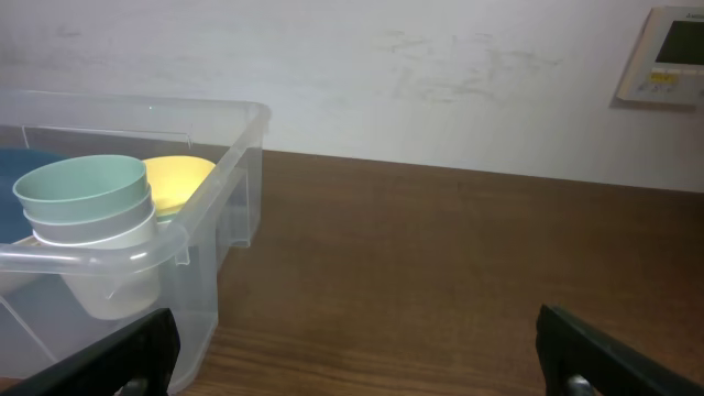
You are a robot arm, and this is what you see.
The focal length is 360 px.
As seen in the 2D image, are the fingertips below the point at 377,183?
yes

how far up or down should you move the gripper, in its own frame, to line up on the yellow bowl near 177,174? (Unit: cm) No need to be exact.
8 centimeters down

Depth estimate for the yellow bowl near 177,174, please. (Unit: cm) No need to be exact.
around 41 centimeters

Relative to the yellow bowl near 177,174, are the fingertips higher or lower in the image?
lower

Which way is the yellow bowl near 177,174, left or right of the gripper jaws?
left

